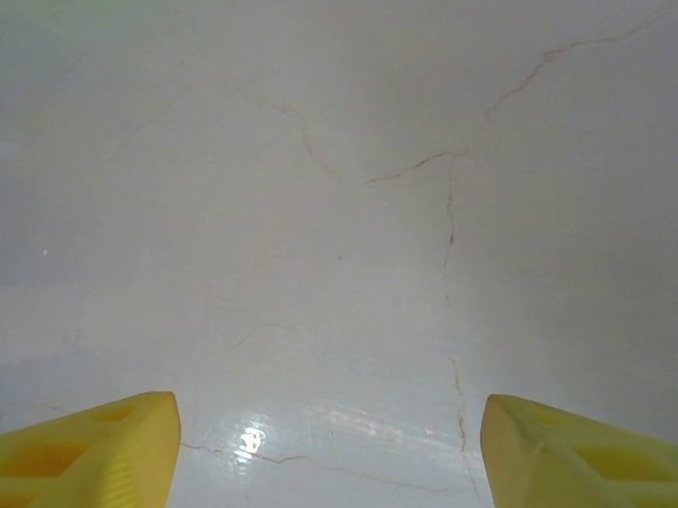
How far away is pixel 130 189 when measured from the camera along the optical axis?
0.284 metres

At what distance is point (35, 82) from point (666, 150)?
403mm

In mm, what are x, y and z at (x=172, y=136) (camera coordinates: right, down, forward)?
(-98, -69, 266)

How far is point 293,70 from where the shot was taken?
0.225m

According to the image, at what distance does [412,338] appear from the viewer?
7.58 inches

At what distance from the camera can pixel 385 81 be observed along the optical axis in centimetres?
20.0

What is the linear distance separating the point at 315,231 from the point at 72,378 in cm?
22.1

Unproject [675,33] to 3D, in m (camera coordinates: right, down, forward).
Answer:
(0.109, -0.072, 0.151)

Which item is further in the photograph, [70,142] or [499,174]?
[70,142]

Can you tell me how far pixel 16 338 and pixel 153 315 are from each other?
164 millimetres

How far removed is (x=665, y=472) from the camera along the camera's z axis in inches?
2.59

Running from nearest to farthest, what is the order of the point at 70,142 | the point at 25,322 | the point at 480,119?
the point at 480,119 → the point at 70,142 → the point at 25,322

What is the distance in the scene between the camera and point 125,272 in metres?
0.284

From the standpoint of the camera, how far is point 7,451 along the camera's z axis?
0.219 feet

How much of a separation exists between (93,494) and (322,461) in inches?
6.50

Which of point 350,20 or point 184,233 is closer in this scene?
point 350,20

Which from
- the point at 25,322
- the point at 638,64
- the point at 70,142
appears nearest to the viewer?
the point at 638,64

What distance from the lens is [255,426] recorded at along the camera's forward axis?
232 millimetres

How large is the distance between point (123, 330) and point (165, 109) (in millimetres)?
139

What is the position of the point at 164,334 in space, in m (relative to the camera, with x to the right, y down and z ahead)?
(-0.102, 0.047, 0.266)

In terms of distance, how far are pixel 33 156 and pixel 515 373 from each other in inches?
14.38

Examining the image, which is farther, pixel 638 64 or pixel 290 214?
pixel 290 214

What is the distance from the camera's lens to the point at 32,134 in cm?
34.4
